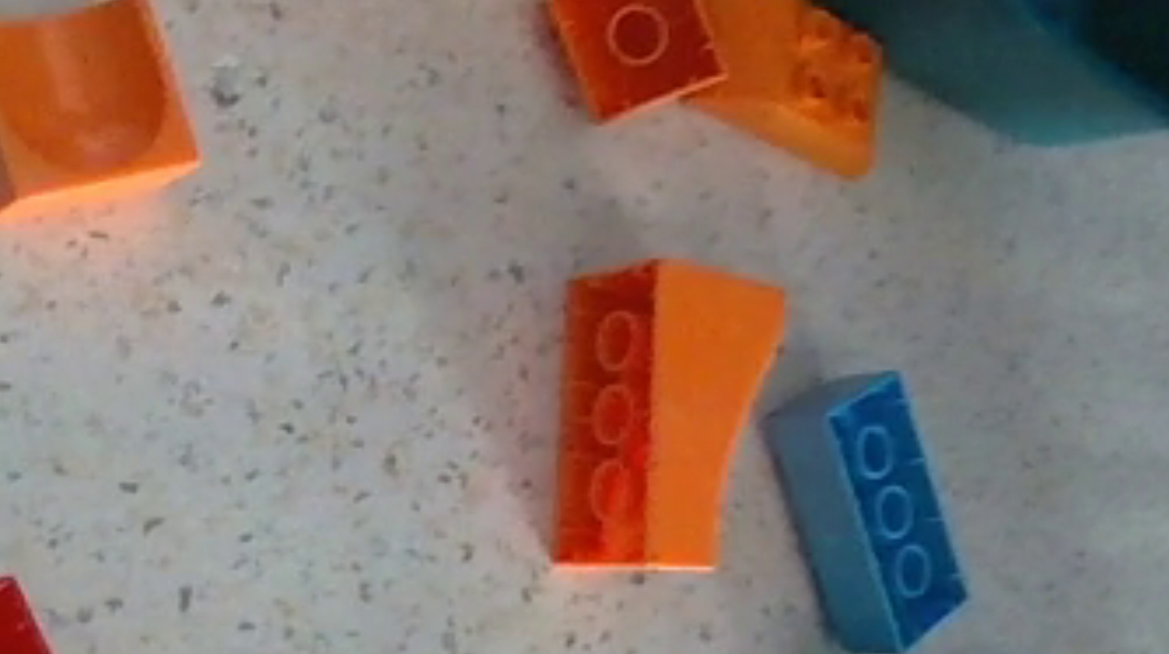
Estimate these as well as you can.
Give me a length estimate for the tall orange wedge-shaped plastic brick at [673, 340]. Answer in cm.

6.3 centimetres

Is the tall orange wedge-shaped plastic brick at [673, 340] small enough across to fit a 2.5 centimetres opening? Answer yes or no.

no

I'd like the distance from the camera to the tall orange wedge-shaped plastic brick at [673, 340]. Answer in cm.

28.3 centimetres

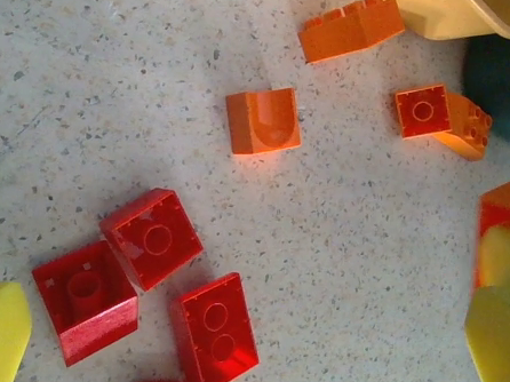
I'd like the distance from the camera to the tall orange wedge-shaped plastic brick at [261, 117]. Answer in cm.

23.0 centimetres

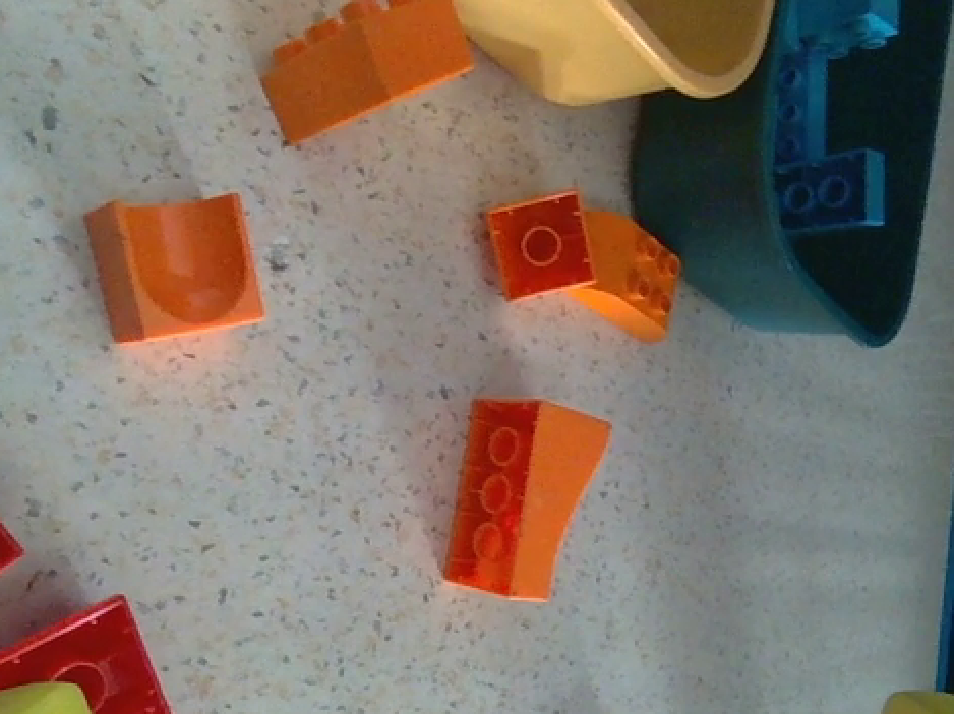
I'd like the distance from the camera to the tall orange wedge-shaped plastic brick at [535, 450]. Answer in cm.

25.2 centimetres

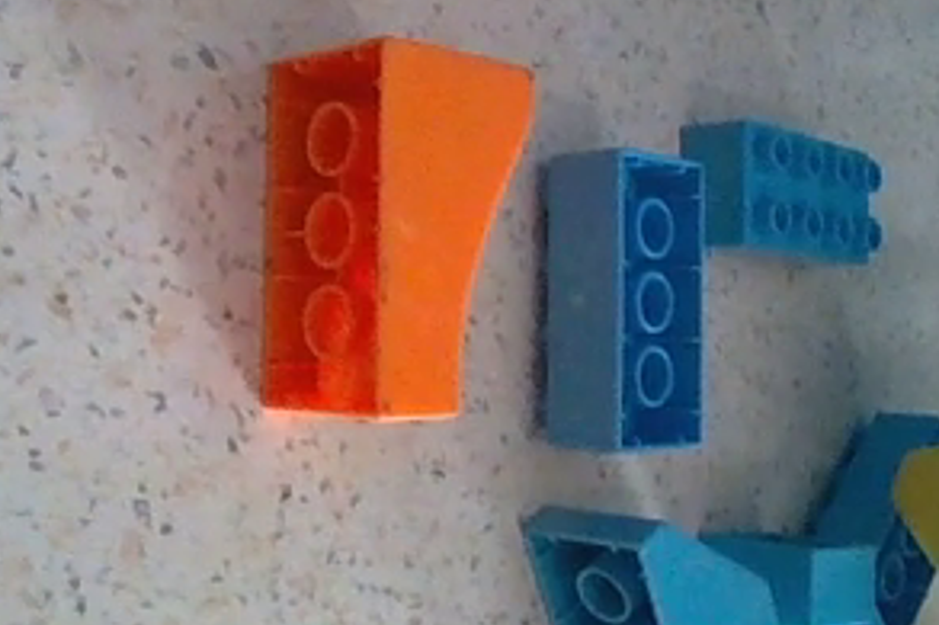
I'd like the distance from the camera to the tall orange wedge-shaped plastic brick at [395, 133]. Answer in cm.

20.8 centimetres

